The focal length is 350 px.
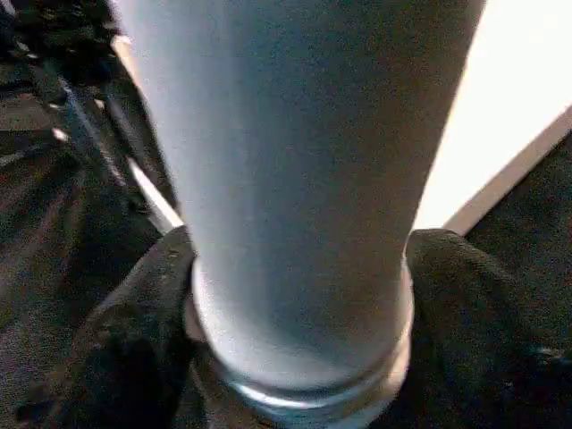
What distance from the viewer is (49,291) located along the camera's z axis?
221 millimetres

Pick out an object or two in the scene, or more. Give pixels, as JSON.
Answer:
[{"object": "ringed collar", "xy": [312, 383]}]
